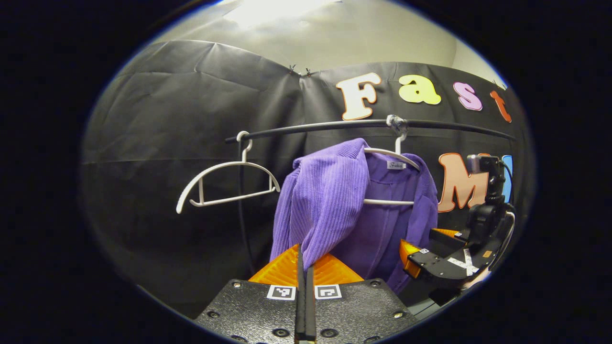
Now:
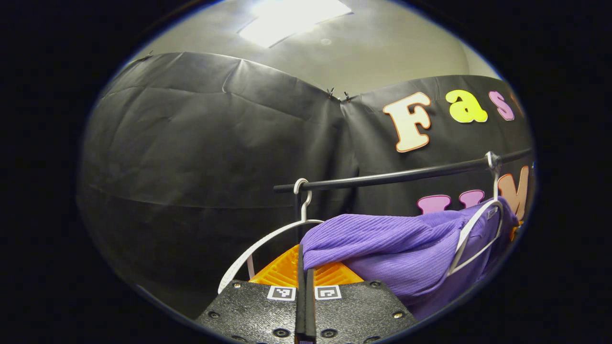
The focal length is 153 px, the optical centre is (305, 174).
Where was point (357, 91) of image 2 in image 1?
[318, 68]
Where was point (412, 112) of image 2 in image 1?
[361, 89]
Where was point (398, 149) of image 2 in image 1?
[344, 118]
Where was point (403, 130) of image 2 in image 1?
[350, 103]
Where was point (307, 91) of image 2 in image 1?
[268, 67]
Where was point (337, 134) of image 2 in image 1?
[290, 103]
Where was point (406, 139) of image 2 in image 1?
[351, 110]
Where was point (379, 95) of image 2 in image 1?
[336, 72]
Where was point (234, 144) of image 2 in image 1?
[200, 110]
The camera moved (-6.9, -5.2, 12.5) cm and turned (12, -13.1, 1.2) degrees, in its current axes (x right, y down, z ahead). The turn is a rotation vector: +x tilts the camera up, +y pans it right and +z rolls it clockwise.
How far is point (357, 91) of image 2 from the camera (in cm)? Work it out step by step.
Same point in image 1: (318, 68)
Lens distortion: too large to triangulate
Depth ≈ 93.2 cm
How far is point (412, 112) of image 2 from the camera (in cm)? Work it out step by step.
Same point in image 1: (361, 89)
Lens distortion: too large to triangulate
Depth ≈ 56.4 cm
